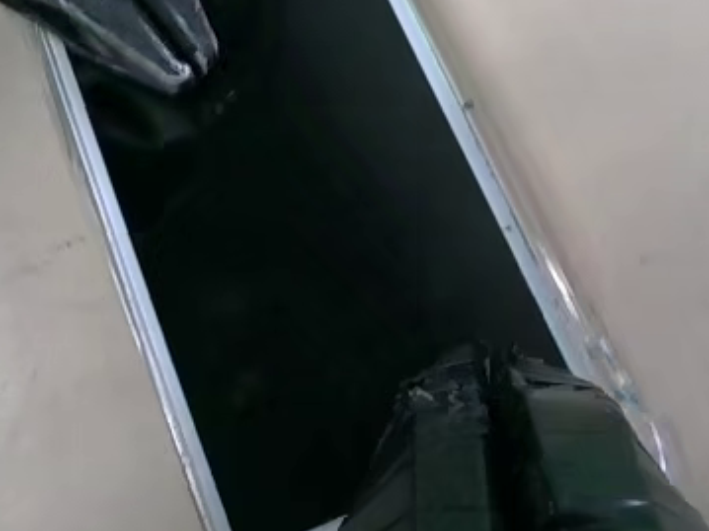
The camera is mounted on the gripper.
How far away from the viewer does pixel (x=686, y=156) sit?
Roughly 118 millimetres from the viewpoint.
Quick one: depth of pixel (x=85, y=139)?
Somewhere near 120 millimetres.
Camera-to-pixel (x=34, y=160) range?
Pixel (x=34, y=160) sits about 129 millimetres away.
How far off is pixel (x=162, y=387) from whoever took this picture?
107 millimetres.
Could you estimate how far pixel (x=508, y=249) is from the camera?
It's roughly 114 millimetres from the lens.
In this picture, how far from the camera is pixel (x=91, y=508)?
Estimated at 109 millimetres.
